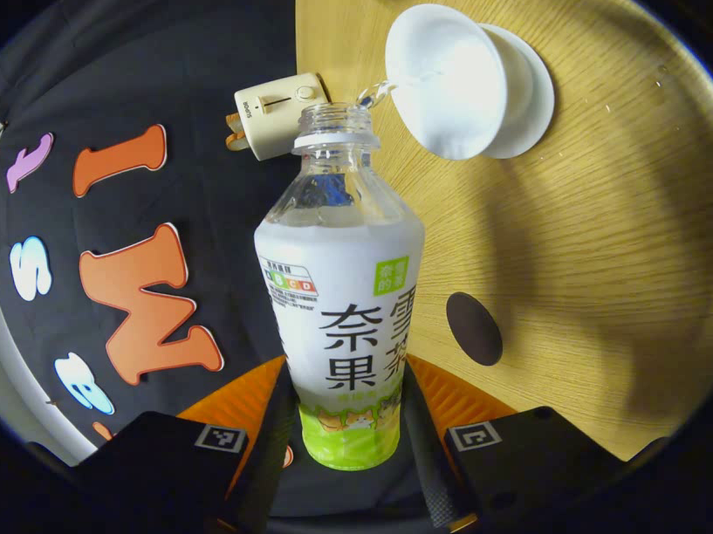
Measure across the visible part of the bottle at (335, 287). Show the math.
Real size ≈ 4.9 cm
Edges: (272, 304), (419, 267)
Size in pixels = sqrt((419 - 272)^2 + (304 - 267)^2) = 152 px
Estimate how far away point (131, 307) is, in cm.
46.9
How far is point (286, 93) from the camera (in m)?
0.401
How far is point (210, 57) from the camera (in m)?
0.513
